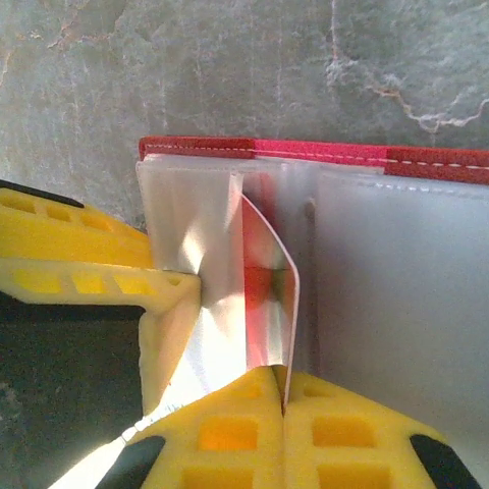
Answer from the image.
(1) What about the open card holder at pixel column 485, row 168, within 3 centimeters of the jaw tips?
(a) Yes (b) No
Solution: b
